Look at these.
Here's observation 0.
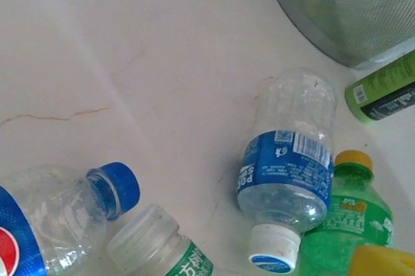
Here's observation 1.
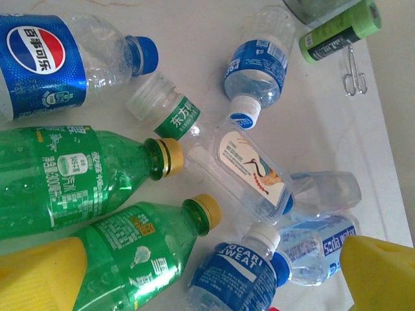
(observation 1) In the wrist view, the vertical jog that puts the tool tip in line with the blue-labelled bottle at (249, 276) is 0.094 metres down.
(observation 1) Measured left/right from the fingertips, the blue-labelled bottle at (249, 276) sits 0.030 metres to the right.
